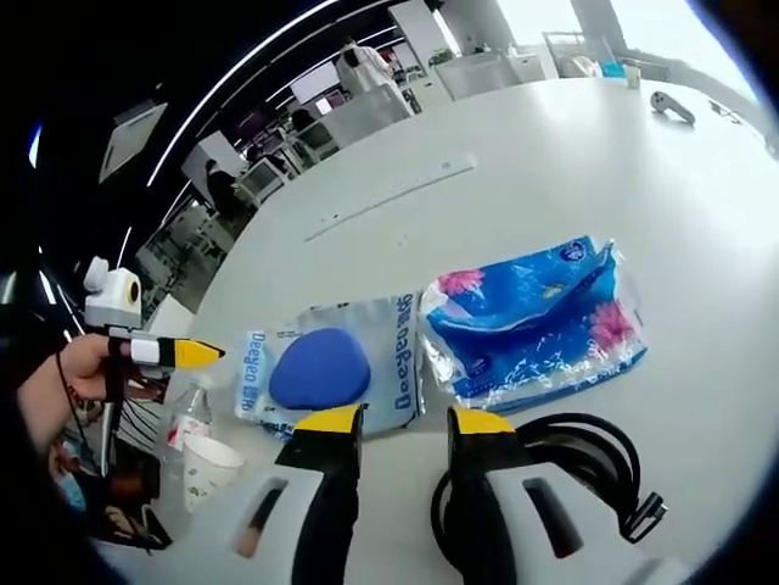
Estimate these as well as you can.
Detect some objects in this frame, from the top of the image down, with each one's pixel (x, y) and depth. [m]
1. white power strip: [459, 165], 0.342 m
2. blue tissue pack: [562, 319], 0.135 m
3. blue tissue pack: [366, 354], 0.198 m
4. blue sponge: [324, 368], 0.202 m

